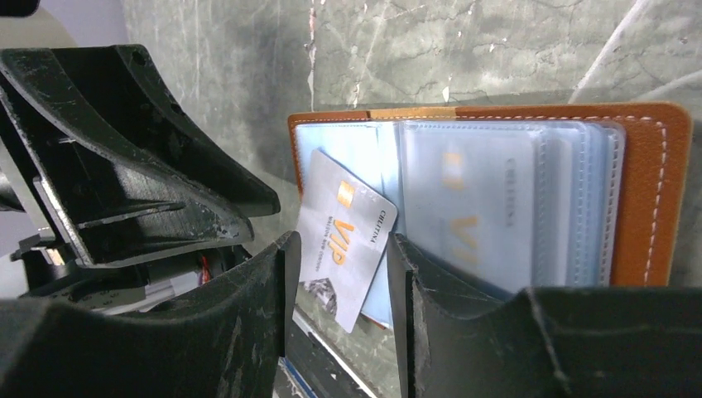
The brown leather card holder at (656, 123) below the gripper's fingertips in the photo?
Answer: no
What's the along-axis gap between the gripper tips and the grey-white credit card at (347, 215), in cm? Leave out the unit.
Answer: 2
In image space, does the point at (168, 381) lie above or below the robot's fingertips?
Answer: below
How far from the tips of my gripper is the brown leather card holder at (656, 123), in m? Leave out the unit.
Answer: 0.11
